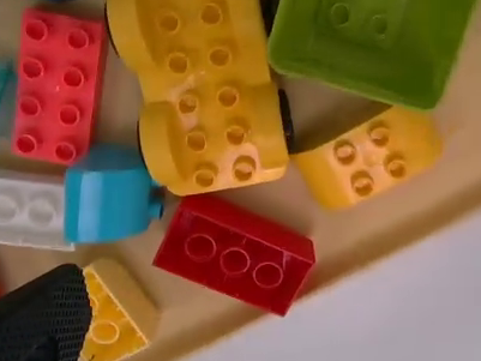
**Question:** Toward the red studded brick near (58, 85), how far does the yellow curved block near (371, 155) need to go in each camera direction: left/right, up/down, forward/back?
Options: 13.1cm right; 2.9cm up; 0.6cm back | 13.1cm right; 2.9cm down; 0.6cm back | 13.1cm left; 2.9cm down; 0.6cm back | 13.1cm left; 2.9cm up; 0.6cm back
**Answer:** 13.1cm left; 2.9cm up; 0.6cm back

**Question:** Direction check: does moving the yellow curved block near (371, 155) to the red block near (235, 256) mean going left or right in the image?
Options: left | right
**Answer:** left

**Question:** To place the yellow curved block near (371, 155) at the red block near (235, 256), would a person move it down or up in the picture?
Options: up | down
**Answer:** down

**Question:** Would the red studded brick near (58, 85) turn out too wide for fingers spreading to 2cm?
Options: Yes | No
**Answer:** Yes

